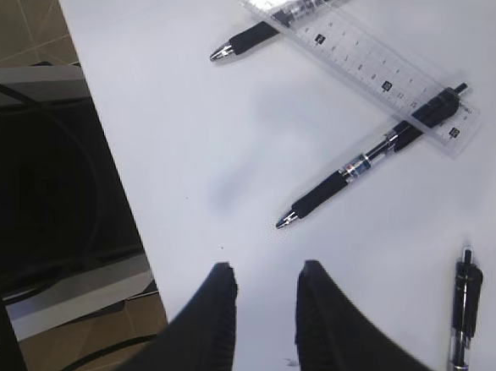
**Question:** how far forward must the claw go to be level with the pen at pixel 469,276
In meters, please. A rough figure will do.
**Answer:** About 0.12m along the axis.

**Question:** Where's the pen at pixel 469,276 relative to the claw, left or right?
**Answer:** It's right for the pen at pixel 469,276.

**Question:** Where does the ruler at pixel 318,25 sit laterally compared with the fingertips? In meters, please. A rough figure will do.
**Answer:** My estimate is 0.04m right.

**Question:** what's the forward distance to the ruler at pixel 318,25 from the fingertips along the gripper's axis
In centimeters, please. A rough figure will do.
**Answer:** Roughly 18cm ahead of the tips.

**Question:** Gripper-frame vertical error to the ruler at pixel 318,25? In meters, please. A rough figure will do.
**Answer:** Shift 0.06m up.

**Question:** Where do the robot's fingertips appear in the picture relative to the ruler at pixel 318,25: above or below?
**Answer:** In the picture, the robot's fingertips are below the ruler at pixel 318,25.

